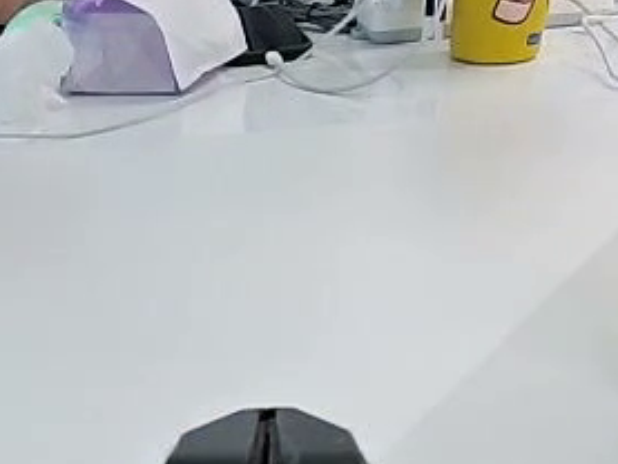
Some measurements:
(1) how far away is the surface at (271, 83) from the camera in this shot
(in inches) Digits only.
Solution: 21.9
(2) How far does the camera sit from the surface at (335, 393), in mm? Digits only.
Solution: 209
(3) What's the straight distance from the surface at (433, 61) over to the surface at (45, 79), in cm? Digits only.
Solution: 29.9
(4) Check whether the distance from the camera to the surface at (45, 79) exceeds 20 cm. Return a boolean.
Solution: true
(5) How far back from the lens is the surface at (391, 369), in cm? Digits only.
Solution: 21.9
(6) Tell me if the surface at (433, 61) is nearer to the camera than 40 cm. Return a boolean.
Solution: false
